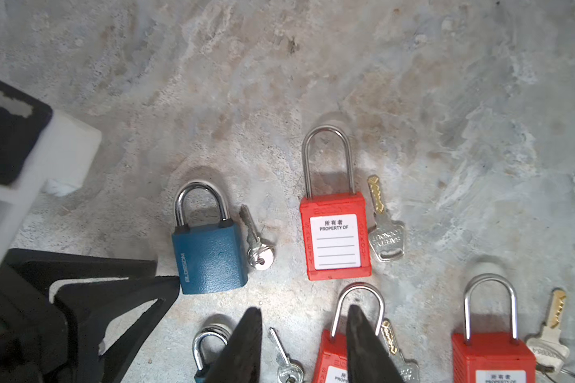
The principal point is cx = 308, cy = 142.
Give three numbers, x, y, z, in meters: the position of the shackle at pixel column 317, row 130 relative to the camera, with axes x right, y down, z forward.
Answer: (0.012, -0.020, 0.166)
With axes x right, y down, z forward, give the vector in meters that goes from the camera to the key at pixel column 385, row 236.
Answer: (0.057, 0.043, 0.178)
